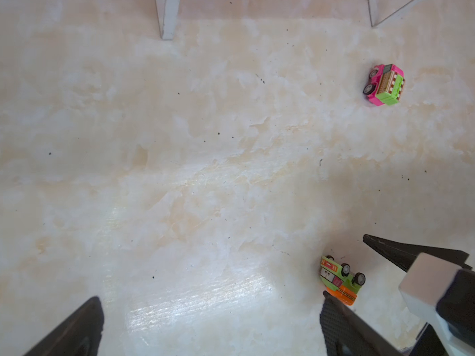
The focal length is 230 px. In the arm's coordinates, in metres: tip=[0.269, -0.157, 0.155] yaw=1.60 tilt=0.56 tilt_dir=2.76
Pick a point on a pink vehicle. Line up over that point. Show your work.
Pink vehicle: at (383, 91)
Spot straight below the gripper: (177, 236)
Gap right in the image: about 0.244 m
Gap up in the image: about 0.155 m
Image right, in the arm's axes = (cos(yaw), sin(yaw)) = (cos(1.60), sin(1.60)) = (-0.029, 1.000)
Image up, in the arm's axes = (-sin(yaw), cos(yaw)) = (-1.000, -0.029)
Move = gap right * image right + gap up * image up = 0.244 * (-0.029, 1.000) + 0.155 * (-1.000, -0.029) = (-0.162, 0.240) m
New position = tip + move = (0.269, -0.157) + (-0.162, 0.240) = (0.107, 0.083) m
Length of the move = sqrt((-0.162)^2 + 0.240^2) = 0.290 m
Lined up to begin with (within 0.02 m)? 0.290 >= 0.02, so no
